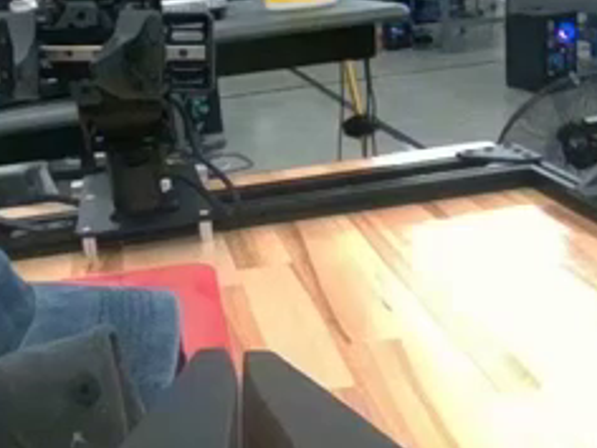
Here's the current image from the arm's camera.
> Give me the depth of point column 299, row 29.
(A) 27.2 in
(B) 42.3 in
(B)
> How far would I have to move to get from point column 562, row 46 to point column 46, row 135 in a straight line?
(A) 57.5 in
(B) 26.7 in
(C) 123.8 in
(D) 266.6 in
(C)
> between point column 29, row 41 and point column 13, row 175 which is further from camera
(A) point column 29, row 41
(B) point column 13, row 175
(B)
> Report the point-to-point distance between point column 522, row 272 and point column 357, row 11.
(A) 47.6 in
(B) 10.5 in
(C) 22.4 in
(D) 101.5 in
(C)
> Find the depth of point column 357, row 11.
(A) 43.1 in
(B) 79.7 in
(A)
